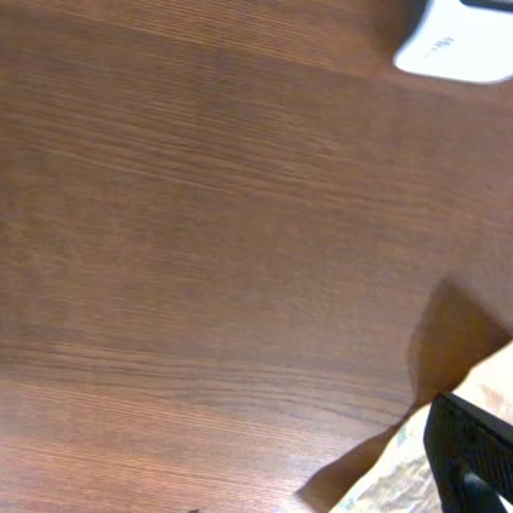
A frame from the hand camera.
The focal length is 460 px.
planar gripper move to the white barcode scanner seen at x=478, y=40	Right: 0.180 m / up: 0.067 m.
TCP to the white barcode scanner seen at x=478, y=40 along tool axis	0.263 m.
